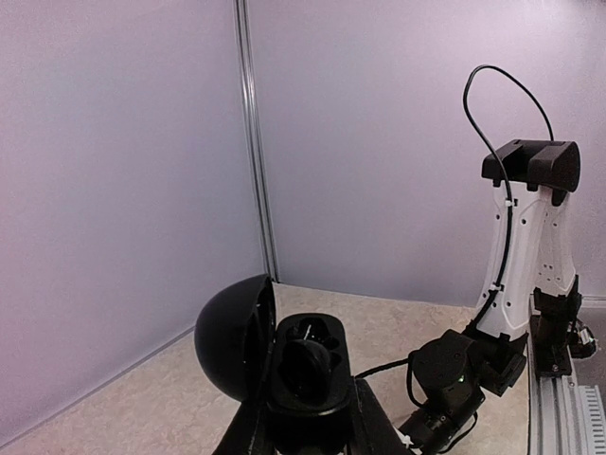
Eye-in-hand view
[INFO] less depth (the spot at pixel x=513, y=179 vs the spot at pixel x=101, y=354): spot at pixel x=513, y=179
[INFO] distant one of the spot at pixel x=474, y=200, the spot at pixel x=115, y=168: spot at pixel x=474, y=200
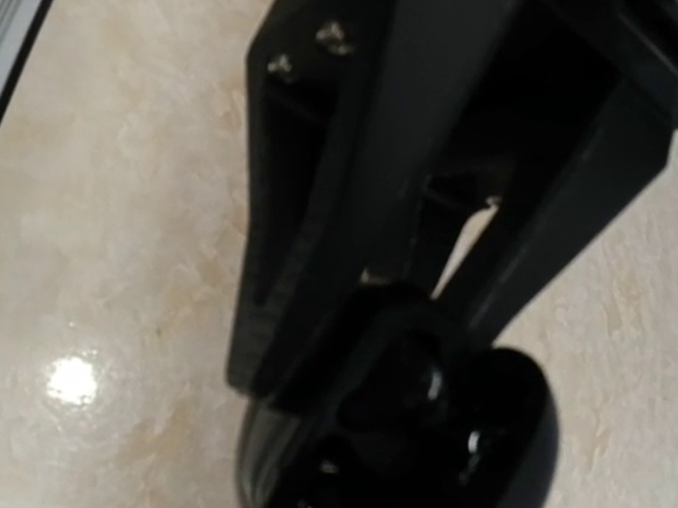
[INFO] less depth (the spot at pixel x=400, y=329 vs the spot at pixel x=437, y=207): spot at pixel x=400, y=329
[INFO] distant one of the spot at pixel x=467, y=59, the spot at pixel x=169, y=206: spot at pixel x=169, y=206
